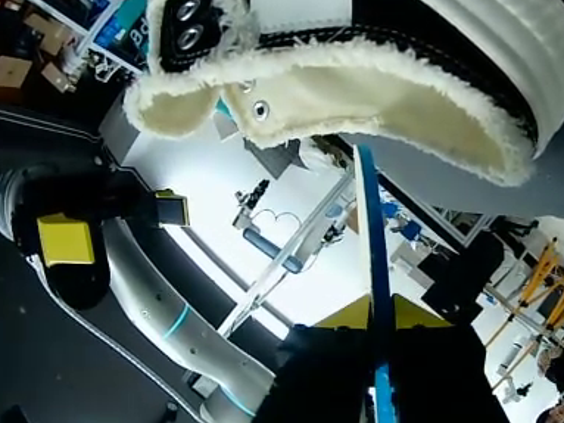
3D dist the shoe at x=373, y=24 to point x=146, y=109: 0.095m.
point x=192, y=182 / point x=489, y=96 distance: 3.391m.
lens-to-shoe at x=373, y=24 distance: 0.071m.
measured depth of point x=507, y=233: 2.531m.
